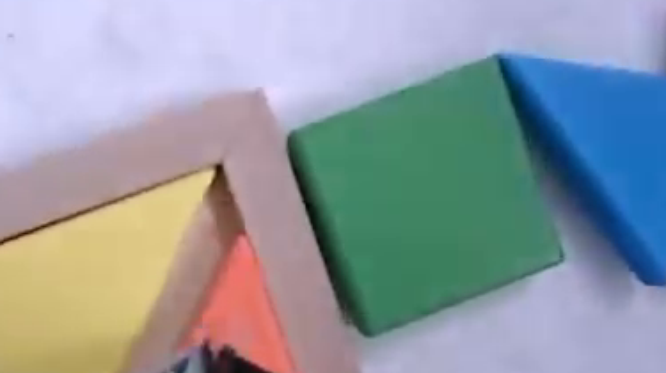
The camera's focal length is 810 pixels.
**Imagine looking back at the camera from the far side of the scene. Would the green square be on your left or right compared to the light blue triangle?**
right

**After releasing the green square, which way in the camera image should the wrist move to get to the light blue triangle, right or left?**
right

